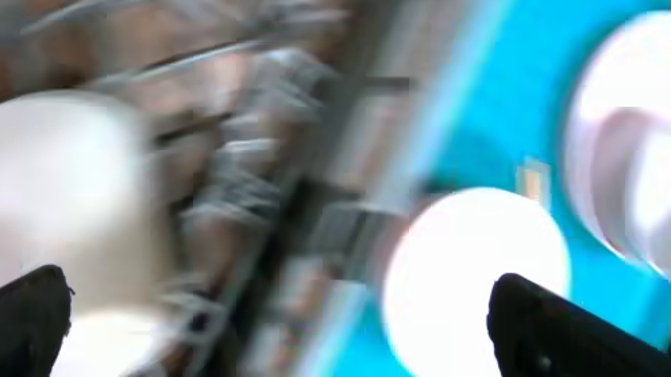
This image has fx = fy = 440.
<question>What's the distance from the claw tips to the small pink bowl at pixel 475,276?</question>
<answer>Something like 0.197 m.</answer>
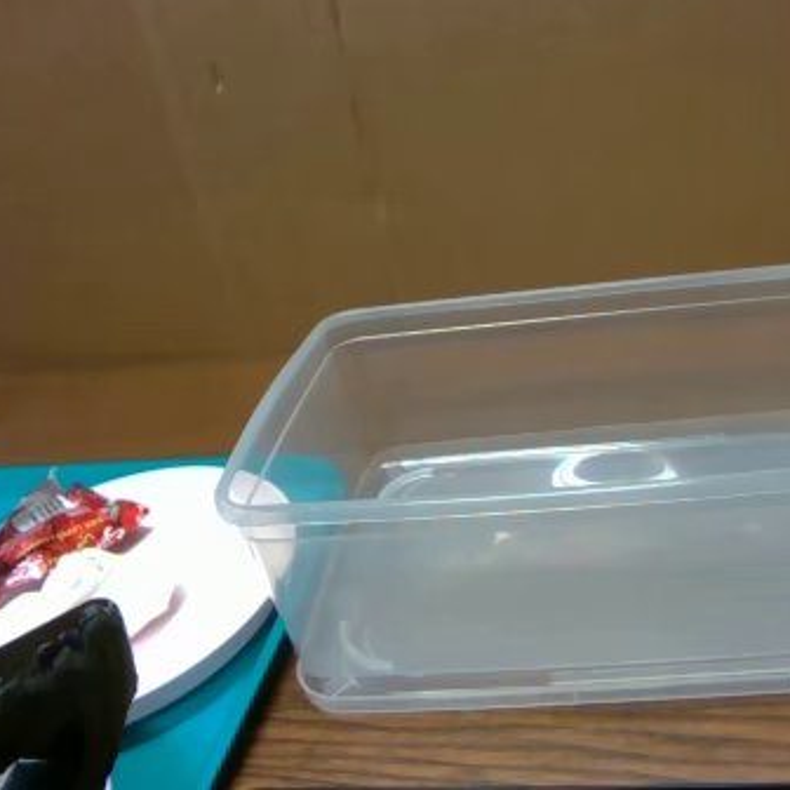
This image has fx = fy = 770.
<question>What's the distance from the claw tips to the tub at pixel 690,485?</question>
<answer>Something like 0.169 m.</answer>
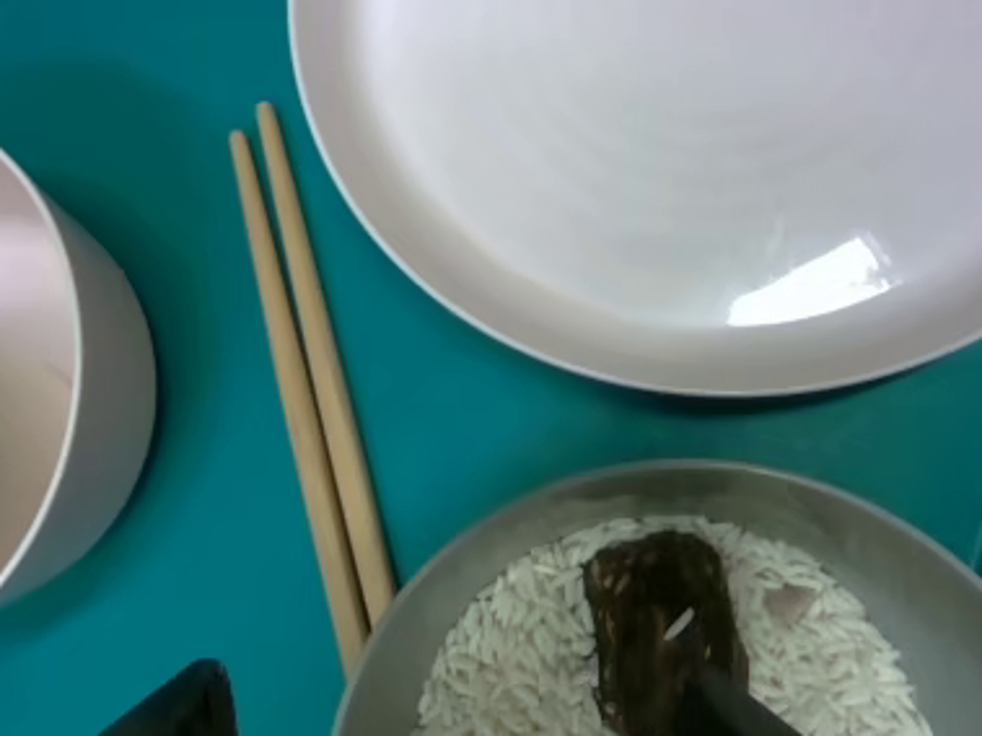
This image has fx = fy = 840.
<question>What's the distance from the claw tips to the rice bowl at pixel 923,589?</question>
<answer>Something like 0.093 m.</answer>
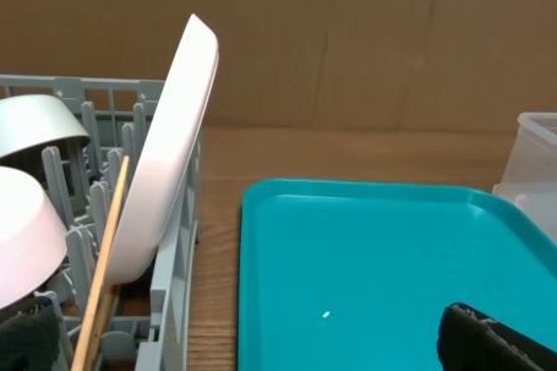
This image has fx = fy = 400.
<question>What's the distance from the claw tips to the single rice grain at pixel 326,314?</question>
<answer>Something like 0.232 m.</answer>
